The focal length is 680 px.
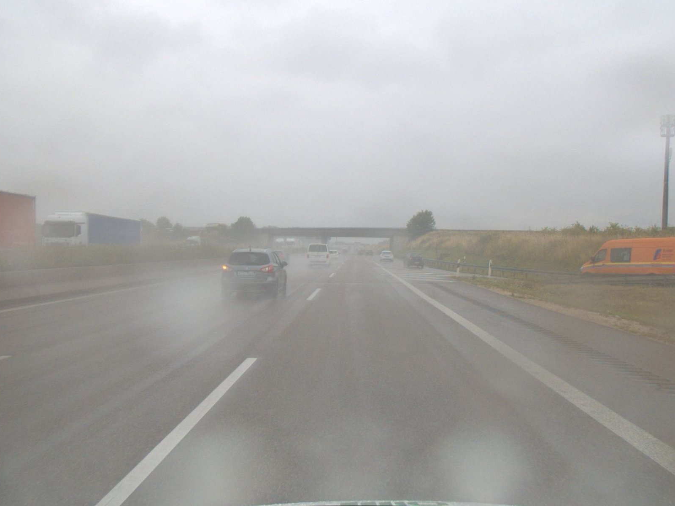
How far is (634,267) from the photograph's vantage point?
36.1 metres

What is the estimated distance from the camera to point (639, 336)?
40.5ft

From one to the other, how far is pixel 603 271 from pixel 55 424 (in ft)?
119

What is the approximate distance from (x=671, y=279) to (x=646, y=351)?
20909 millimetres

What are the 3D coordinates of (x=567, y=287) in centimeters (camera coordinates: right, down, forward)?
(1028, 149, 3013)

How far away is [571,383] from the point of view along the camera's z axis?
8.10 m

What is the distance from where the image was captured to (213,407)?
6719mm

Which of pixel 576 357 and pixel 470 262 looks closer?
pixel 576 357

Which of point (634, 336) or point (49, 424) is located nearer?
point (49, 424)

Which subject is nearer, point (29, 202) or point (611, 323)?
point (611, 323)

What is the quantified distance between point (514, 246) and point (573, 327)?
181ft

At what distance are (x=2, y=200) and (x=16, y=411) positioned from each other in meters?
30.1

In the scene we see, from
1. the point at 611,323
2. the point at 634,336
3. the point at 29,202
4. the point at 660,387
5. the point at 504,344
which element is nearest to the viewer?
the point at 660,387

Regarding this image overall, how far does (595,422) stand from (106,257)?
984 inches

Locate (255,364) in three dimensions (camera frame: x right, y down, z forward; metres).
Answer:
(-1.13, 1.46, 9.46)

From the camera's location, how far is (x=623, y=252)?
1458 inches

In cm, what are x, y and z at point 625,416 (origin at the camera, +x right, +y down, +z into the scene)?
(270, 146, 631)

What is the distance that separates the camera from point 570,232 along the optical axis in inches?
2774

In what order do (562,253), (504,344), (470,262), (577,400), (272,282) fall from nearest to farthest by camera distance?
(577,400)
(504,344)
(272,282)
(562,253)
(470,262)

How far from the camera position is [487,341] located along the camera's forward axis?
458 inches

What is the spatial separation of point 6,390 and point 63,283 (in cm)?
1673

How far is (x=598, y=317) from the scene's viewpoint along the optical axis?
1615 centimetres

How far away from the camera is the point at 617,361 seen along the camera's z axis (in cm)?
943
